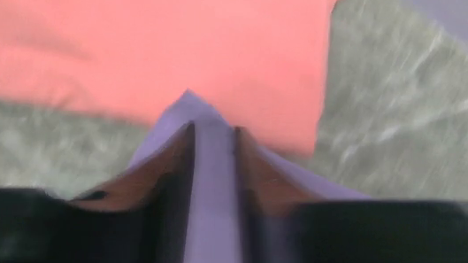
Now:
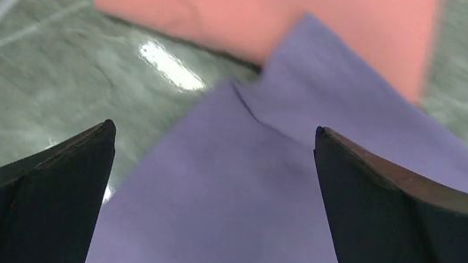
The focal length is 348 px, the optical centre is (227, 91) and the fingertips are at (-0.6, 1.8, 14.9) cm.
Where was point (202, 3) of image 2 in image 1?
[87, 80]
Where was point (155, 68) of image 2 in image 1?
[59, 142]
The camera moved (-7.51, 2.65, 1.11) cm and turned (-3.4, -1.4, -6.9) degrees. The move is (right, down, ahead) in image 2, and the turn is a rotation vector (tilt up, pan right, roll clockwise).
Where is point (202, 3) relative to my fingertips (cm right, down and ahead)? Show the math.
In image 1: (87, 80)
Lens distortion: small
Corrected for the turn = (87, 80) rotated by (3.4, 1.4, 6.9) degrees = (100, 43)
Disparity in x = 100 - 202 = -102 px
Pixels from centre = 100 - 227 = -127 px
Depth = (focal length × move right - pixels from centre × move ahead) / disparity = (348 × (-7.51) - (-127) × 1.11) / (-102) = (-2613.48 - (-140.97)) / (-102) = -2472.51 / (-102) = 24.2 cm
Right of the camera = (x - centre x) × depth / focal length = (202 - 227) × 24.2 / 348 = -1.7 cm
Down from the camera = (y - centre y) × depth / focal length = (3 - 91) × 24.2 / 348 = -6.1 cm
From the fingertips = (right, down, depth) - fingertips = (-1.7, -6.1, 24.2) - (-0.6, 1.8, 14.9) = (-1.1, -7.9, 9.3) cm
Between the fingers? no
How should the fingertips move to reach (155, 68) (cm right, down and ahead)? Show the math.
In image 1: (59, 142)
Lens distortion: small
Corrected for the turn = (59, 142) rotated by (3.4, 1.4, 6.9) degrees = (67, 101)
Disparity in x = 67 - 155 = -88 px
Pixels from centre = 67 - 227 = -160 px
Depth = (focal length × move right - pixels from centre × move ahead) / disparity = (348 × (-7.51) - (-160) × 1.11) / (-88) = (-2613.48 - (-177.6)) / (-88) = -2435.88 / (-88) = 27.7 cm
Right of the camera = (x - centre x) × depth / focal length = (155 - 227) × 27.7 / 348 = -5.7 cm
Down from the camera = (y - centre y) × depth / focal length = (68 - 91) × 27.7 / 348 = -1.8 cm
From the fingertips = (right, down, depth) - fingertips = (-5.7, -1.8, 27.7) - (-0.6, 1.8, 14.9) = (-5.1, -3.6, 12.8) cm
Between the fingers? no
